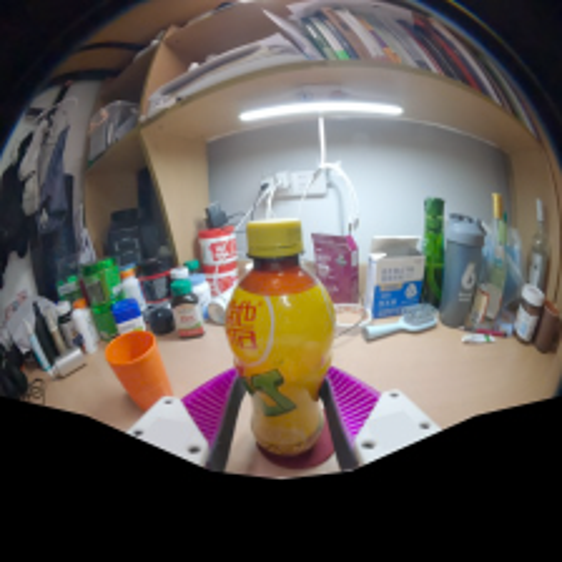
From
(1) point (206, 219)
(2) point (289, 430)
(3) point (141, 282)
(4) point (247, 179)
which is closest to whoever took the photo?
(2) point (289, 430)

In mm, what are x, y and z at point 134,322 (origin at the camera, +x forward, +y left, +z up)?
(343, 284, -82)

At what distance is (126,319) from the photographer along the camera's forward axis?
33.5 centimetres

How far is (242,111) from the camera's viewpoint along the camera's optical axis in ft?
1.191

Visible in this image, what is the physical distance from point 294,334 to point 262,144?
672 millimetres

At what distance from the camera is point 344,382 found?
0.113 metres

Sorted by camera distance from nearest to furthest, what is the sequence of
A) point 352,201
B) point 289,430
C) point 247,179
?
point 289,430 → point 352,201 → point 247,179

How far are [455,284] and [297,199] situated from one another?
48.2 cm

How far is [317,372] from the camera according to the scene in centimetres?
10.5

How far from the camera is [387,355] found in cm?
30.6

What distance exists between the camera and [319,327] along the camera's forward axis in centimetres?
9.8

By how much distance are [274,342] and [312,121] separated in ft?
2.165

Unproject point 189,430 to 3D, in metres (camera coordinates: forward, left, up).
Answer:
(0.067, 0.038, -0.061)

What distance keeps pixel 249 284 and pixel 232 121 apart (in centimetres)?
51.5

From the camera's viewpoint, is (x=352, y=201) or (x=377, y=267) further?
(x=352, y=201)

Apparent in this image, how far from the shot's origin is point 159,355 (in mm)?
225

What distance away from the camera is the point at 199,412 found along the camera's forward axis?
0.085 meters

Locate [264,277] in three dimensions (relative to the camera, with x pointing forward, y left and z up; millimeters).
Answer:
(98, 8, 1)

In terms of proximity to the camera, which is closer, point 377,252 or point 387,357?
point 387,357

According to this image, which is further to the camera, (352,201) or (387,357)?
(352,201)

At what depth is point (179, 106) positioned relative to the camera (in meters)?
0.271

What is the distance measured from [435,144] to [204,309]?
30.28 inches

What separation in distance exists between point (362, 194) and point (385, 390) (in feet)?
1.675
